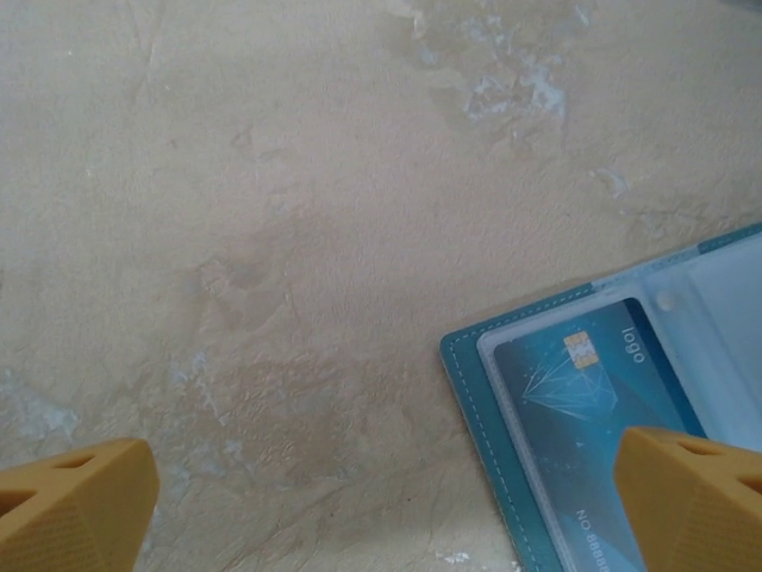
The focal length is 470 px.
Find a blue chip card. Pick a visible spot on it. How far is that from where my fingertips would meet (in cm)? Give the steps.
Where the fingertips would meet: pixel (380, 452), depth ≈ 9.4 cm
Blue chip card: pixel (588, 375), depth ≈ 15.0 cm
Forward = object depth − fingertip depth = 15.0 − 9.4 = 5.6 cm
Right of the fingertips ≈ 6.8 cm
Down from the fingertips ≈ -0.4 cm
Straight-line distance = √(forward² + right² + down²) = √(5.6² + 6.8² + (-0.4)²) = 8.8 cm
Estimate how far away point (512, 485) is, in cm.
14.6
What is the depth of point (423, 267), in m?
0.171
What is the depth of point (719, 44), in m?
0.192
